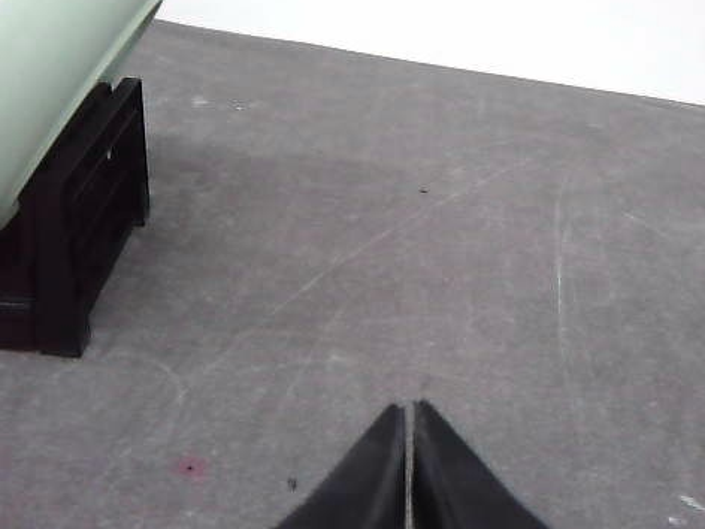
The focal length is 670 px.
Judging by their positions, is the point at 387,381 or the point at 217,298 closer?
the point at 387,381

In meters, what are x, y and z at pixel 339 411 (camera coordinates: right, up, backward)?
(-0.005, -0.061, -0.280)

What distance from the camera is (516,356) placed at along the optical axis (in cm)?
32.2

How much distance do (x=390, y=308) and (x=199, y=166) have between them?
17.5cm

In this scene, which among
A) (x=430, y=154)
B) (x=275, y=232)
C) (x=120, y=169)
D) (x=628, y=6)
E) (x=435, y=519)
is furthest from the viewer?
(x=628, y=6)

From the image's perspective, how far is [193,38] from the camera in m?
0.650

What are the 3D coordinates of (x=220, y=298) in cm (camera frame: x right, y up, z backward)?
(-6.4, -1.6, -33.3)

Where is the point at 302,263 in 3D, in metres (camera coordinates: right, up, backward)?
(-0.027, 0.000, -0.366)

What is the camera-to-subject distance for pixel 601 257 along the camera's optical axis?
408 millimetres

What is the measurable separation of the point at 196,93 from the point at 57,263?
305mm

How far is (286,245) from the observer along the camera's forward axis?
378mm

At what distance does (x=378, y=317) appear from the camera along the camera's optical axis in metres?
0.335

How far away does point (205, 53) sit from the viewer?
621 millimetres

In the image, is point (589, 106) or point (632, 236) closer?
point (632, 236)

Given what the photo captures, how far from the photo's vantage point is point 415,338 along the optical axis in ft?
1.065

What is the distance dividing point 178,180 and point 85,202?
5.73 inches

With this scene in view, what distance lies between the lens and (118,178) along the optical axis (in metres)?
0.326

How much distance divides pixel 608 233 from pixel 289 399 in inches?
10.23

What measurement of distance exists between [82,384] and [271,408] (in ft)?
0.243

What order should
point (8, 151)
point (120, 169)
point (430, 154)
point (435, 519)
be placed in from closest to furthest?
point (435, 519) → point (8, 151) → point (120, 169) → point (430, 154)

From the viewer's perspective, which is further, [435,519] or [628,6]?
[628,6]

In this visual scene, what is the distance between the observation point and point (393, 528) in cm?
9.1

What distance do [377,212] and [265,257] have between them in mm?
88
